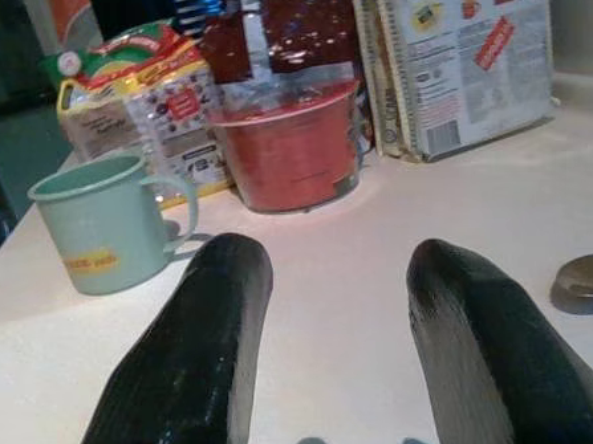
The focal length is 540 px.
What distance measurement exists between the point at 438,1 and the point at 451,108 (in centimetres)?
8.2

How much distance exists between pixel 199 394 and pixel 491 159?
1.332 feet

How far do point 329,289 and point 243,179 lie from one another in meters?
0.157

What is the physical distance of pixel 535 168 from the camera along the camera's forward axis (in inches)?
15.37

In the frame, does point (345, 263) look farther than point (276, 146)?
No

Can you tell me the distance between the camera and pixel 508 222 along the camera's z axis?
1.080ft

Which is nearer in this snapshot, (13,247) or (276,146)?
(276,146)

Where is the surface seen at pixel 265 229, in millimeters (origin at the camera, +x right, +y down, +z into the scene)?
(-23, 6, 406)

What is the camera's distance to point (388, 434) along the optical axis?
202mm

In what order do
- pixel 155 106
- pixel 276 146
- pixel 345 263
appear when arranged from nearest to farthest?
pixel 345 263
pixel 276 146
pixel 155 106

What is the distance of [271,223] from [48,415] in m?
0.206

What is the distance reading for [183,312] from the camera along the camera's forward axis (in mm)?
73

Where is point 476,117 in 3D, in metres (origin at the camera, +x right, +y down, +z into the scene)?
(0.149, -0.087, 0.444)

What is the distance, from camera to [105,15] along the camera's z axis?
581 millimetres

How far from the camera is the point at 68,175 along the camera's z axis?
388mm

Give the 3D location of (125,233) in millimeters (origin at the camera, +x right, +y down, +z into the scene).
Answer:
(-112, 8, 353)

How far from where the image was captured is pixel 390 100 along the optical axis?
455mm

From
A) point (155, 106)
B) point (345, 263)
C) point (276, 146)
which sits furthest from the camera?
point (155, 106)

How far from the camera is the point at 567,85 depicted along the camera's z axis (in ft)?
1.546

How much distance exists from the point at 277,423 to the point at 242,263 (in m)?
0.153

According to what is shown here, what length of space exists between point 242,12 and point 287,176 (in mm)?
164

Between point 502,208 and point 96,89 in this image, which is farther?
point 96,89

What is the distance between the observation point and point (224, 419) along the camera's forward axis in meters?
0.060
